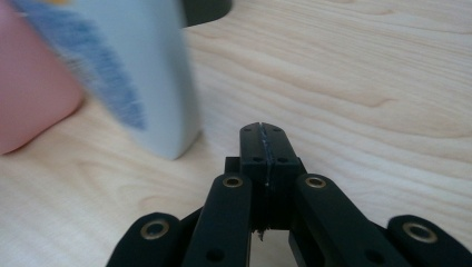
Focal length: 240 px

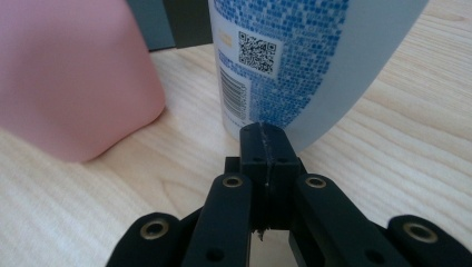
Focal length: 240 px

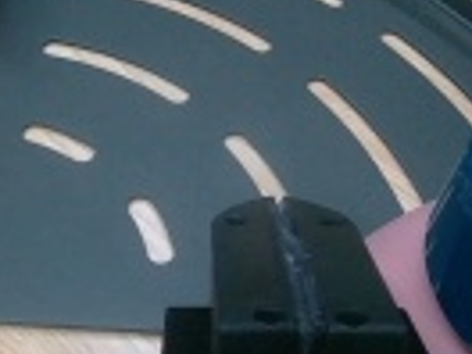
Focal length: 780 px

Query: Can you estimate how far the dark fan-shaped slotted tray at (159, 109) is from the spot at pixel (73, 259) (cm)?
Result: 6.5 cm
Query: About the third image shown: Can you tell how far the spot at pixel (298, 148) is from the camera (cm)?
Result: 25.5 cm
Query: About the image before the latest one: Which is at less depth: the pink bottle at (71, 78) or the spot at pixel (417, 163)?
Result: The pink bottle at (71, 78)
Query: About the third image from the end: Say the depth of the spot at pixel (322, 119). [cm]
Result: 15.3 cm
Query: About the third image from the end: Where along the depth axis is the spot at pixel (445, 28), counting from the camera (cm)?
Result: 19.3 cm
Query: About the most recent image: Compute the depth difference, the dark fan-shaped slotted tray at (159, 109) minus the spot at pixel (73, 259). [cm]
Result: 4.2 cm
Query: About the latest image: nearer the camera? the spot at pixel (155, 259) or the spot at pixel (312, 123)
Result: The spot at pixel (155, 259)
